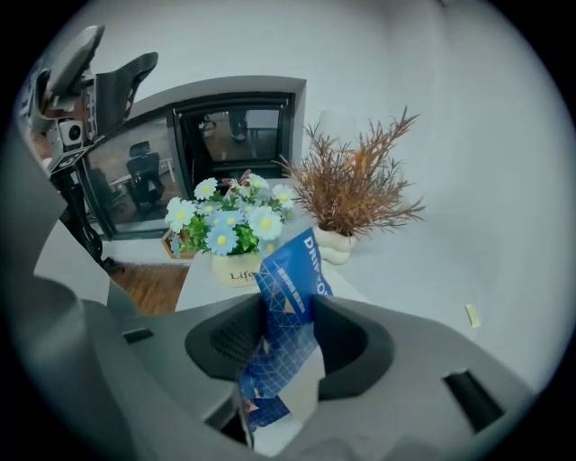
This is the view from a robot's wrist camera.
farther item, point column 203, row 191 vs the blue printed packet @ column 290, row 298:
Point column 203, row 191.
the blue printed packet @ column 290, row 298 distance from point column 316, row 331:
4 centimeters.
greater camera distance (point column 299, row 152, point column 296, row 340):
Point column 299, row 152.
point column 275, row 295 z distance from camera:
10 centimeters.
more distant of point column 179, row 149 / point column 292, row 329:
Point column 179, row 149.
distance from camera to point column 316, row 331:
10 centimeters.
